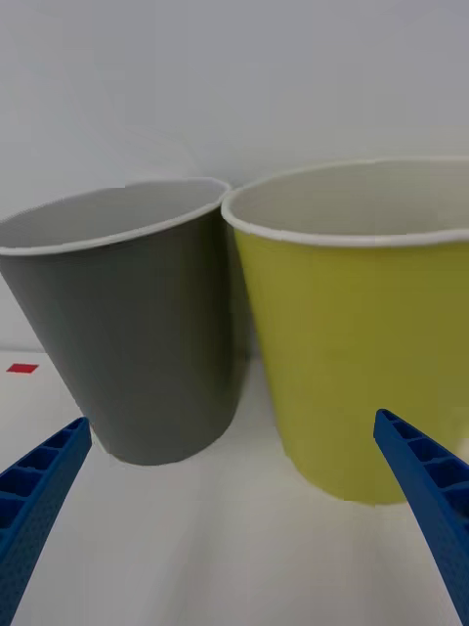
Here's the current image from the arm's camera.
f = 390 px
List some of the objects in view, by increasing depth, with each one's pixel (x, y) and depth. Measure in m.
- yellow paper cup: [357, 274]; 0.188 m
- dark gray paper cup: [127, 292]; 0.258 m

